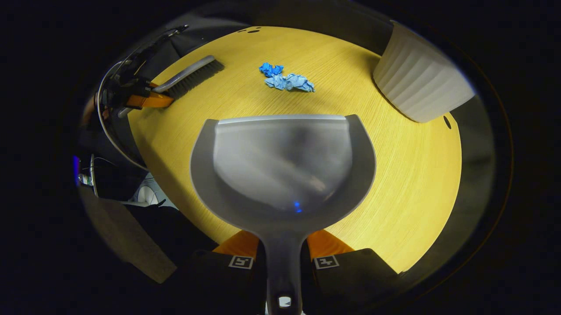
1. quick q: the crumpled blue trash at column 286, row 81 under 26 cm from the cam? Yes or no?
yes
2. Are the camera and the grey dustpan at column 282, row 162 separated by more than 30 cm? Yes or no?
no
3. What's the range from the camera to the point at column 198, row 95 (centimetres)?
The camera is 22.0 cm from the point at column 198, row 95.
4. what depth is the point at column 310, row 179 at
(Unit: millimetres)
Close to 174 mm.
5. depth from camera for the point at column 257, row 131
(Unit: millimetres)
186 mm or so.
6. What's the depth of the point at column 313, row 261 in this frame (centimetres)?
It's about 6.7 cm away.
